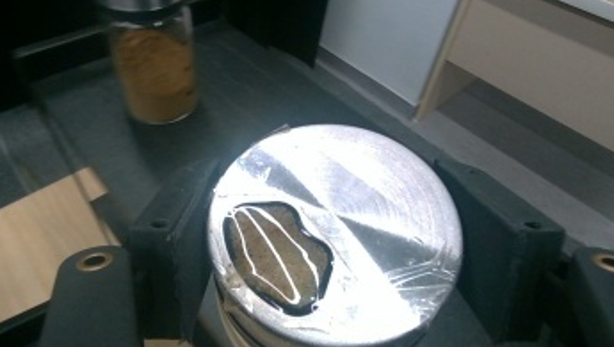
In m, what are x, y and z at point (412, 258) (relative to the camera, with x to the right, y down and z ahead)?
(0.021, 0.017, 0.080)

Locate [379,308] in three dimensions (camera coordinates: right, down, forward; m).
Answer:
(0.014, 0.025, 0.074)

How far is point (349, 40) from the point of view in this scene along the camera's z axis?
1941 millimetres

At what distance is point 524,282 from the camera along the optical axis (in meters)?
0.077

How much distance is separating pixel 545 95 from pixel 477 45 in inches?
12.16

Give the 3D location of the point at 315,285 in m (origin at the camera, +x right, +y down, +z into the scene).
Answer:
(0.002, 0.022, 0.076)

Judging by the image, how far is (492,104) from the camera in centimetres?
199.9

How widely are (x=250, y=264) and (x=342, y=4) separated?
1972mm

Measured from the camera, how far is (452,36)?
1570 millimetres

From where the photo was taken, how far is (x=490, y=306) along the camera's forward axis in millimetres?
84

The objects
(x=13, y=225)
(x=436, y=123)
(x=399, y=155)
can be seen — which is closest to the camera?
(x=399, y=155)

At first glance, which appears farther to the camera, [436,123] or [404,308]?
[436,123]

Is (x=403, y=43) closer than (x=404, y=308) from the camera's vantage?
No

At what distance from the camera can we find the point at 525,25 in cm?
134.8

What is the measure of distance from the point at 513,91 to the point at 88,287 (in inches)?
67.07

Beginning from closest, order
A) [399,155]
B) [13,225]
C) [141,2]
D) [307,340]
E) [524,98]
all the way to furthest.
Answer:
[307,340]
[399,155]
[141,2]
[13,225]
[524,98]

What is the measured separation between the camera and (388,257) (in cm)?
8.0

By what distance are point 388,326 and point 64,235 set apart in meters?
0.756

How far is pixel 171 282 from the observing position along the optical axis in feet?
0.239

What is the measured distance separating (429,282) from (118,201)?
25.5 cm

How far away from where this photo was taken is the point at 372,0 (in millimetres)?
1717

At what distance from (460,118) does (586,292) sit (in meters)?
1.995

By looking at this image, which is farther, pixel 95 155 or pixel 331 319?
pixel 95 155
